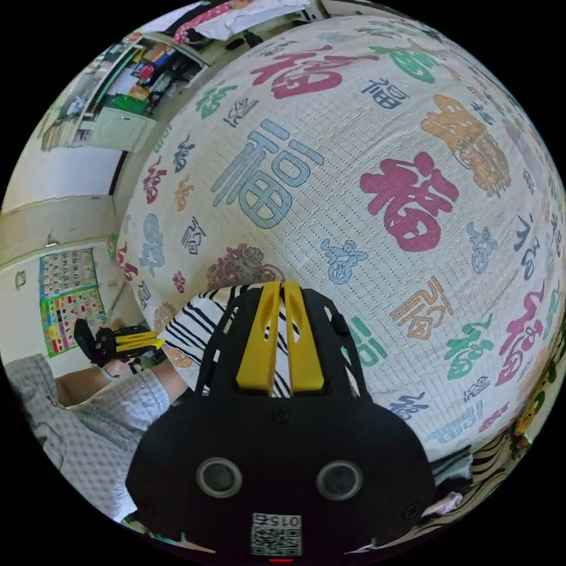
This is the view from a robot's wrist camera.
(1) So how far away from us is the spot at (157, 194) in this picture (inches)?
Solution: approximately 10.9 in
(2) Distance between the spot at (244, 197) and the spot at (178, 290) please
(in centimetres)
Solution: approximately 23.3 cm
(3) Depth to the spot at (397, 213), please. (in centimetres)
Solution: approximately 14.6 cm
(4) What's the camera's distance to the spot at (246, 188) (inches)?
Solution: approximately 7.9 in
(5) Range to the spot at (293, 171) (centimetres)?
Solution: approximately 17.4 cm
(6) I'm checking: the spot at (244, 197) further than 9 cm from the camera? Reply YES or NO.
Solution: YES
